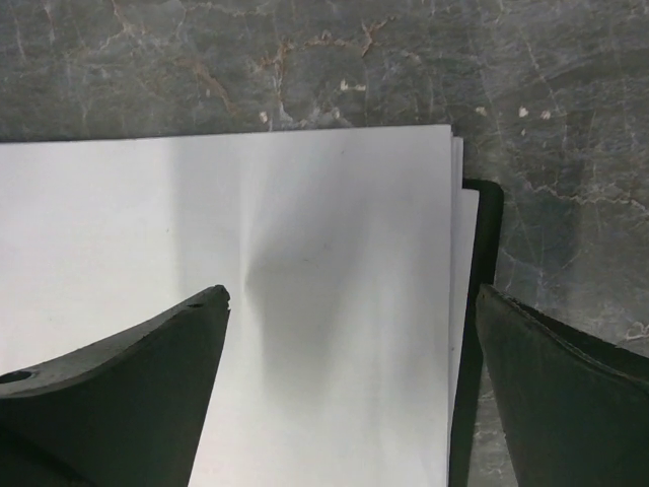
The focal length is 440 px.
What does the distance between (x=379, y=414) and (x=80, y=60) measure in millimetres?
180

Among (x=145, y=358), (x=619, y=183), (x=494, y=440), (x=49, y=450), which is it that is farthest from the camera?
(x=494, y=440)

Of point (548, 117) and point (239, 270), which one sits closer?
point (548, 117)

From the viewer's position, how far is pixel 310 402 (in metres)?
0.174

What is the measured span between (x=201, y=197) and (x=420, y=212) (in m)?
0.083

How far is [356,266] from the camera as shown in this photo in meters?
0.161

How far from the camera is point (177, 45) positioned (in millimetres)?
165

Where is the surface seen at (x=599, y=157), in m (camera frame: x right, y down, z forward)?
(0.090, -0.028, 0.136)

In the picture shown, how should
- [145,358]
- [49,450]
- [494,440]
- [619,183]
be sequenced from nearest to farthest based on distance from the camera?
[49,450] < [145,358] < [619,183] < [494,440]

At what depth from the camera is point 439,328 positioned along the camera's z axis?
0.514 feet

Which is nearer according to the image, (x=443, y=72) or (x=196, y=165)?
(x=443, y=72)

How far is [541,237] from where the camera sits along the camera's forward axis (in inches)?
5.67

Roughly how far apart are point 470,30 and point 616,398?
0.119m

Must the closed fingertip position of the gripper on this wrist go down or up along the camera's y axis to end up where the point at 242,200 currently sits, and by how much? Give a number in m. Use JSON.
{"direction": "up", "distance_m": 0.034}

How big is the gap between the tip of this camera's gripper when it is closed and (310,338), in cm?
3.1

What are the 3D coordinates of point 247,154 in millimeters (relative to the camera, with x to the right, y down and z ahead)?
(-28, -33, 165)

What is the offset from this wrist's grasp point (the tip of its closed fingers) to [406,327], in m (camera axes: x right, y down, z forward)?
(0.021, 0.013, 0.011)

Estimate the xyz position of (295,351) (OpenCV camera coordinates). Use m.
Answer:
(-0.011, 0.042, 0.172)

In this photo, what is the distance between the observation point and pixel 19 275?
19.9 cm

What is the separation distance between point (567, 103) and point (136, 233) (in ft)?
0.543

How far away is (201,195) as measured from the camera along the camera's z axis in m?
0.172

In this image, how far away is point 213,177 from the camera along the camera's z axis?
169mm

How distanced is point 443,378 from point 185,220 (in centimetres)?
11.6

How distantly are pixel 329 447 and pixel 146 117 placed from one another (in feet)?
0.486

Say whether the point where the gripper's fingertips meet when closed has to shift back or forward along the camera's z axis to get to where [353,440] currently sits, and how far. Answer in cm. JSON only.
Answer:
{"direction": "forward", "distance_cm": 2.3}

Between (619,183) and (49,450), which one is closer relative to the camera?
(49,450)

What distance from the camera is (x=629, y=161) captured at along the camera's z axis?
0.440ft
